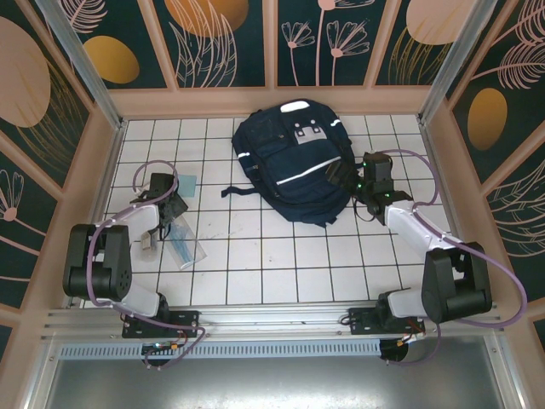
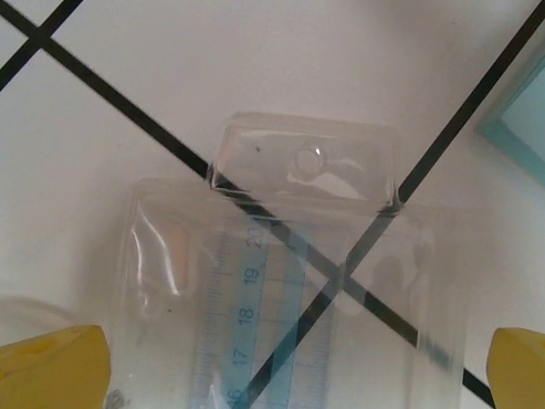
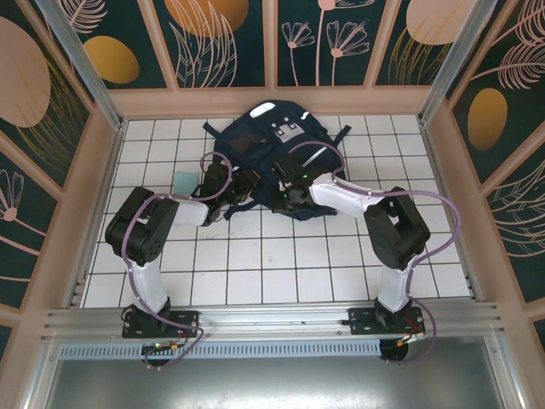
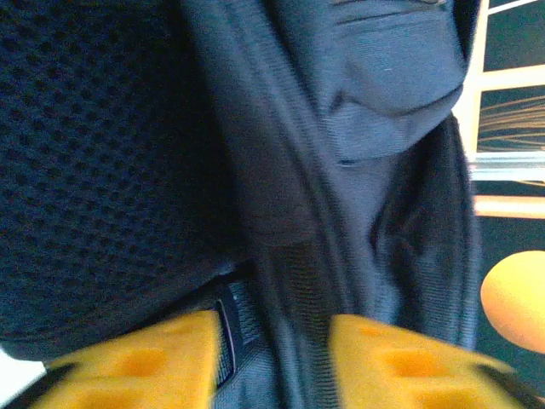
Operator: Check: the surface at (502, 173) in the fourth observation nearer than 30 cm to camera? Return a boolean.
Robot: false
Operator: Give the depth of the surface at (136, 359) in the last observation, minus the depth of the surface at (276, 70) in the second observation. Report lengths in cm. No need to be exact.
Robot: -4 cm
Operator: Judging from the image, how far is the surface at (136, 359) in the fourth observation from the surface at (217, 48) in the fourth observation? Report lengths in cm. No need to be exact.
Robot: 7 cm
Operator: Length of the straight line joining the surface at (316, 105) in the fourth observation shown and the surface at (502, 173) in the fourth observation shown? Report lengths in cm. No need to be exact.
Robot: 75 cm
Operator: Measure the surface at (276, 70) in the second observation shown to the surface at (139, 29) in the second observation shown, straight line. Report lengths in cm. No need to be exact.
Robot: 4 cm
